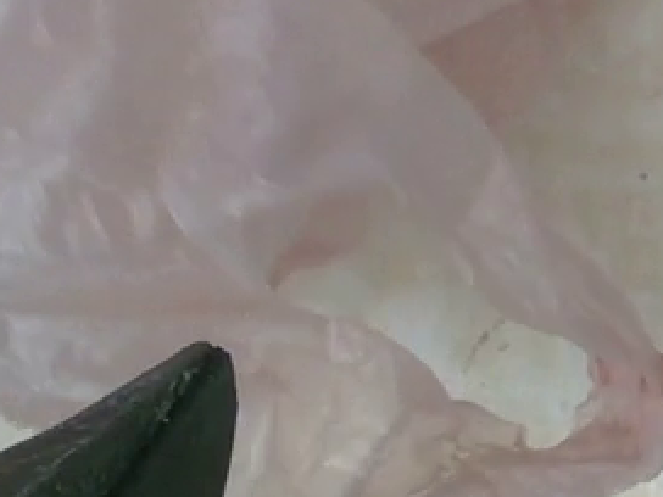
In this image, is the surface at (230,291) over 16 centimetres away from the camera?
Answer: yep
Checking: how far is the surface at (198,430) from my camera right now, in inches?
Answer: 5.3 inches
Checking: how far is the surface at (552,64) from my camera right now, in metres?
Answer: 0.364 metres
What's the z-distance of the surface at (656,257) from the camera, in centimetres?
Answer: 35.0 centimetres
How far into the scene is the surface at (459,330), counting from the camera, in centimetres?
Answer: 38.4 centimetres
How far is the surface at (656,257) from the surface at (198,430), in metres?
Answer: 0.252 metres
